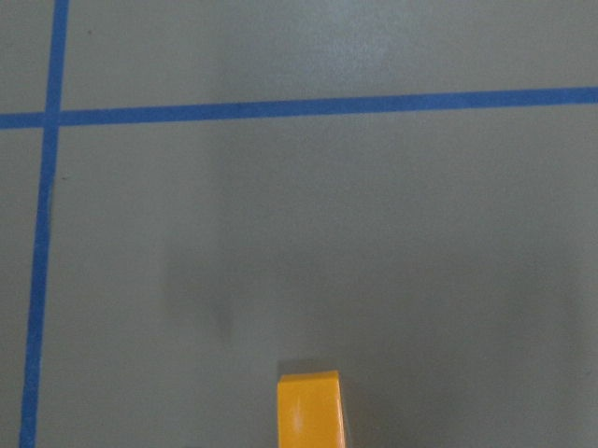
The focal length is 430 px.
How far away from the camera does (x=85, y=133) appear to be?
264 millimetres

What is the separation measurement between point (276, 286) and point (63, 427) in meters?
0.143

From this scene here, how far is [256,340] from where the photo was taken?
0.240m

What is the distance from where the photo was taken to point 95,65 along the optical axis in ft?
0.886

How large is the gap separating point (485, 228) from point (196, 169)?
0.551 ft

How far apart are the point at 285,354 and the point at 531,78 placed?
0.210 meters

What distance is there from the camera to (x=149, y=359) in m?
0.243

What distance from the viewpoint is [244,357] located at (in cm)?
23.9

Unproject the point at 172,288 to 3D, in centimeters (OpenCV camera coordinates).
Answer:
(-7.3, 3.8, 24.7)

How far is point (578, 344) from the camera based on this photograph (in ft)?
0.745

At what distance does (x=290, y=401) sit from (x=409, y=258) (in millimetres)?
99

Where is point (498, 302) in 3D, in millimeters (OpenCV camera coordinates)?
(107, 43, 233)

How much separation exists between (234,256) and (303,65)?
0.396ft

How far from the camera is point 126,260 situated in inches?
9.90

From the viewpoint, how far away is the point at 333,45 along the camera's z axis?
259 mm

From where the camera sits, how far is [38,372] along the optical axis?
24.7 cm

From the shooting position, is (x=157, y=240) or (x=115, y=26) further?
(x=115, y=26)

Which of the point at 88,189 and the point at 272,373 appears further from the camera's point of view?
the point at 88,189

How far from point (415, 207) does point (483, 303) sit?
63 millimetres

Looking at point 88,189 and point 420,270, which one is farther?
point 88,189

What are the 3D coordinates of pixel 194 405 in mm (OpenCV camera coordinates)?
(-58, 101, 237)
